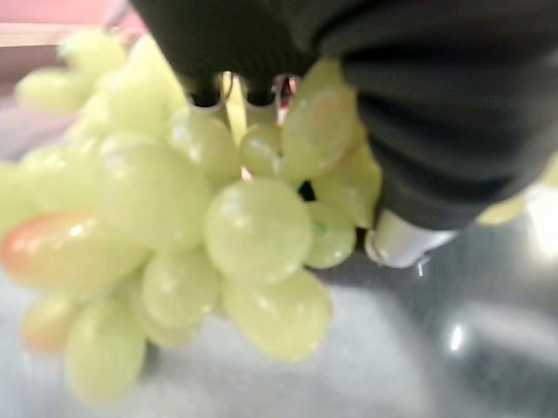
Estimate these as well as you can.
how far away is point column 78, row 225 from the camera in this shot Looking through the camera, point column 78, row 225 is about 3 inches away.
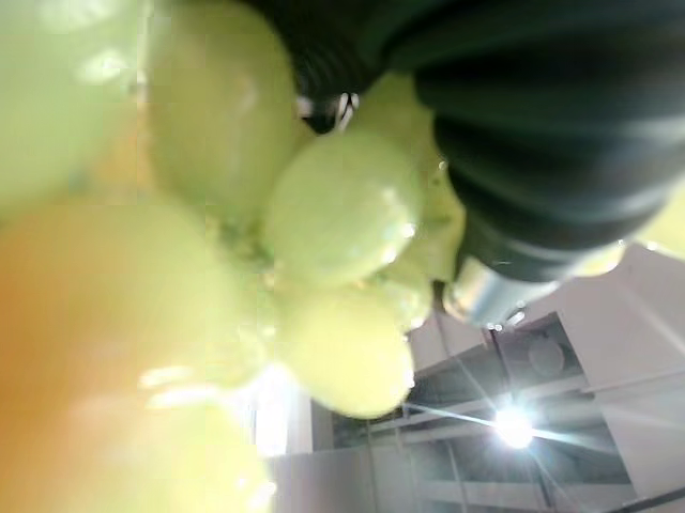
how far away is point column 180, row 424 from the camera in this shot Looking through the camera, point column 180, row 424 is about 3 inches away.
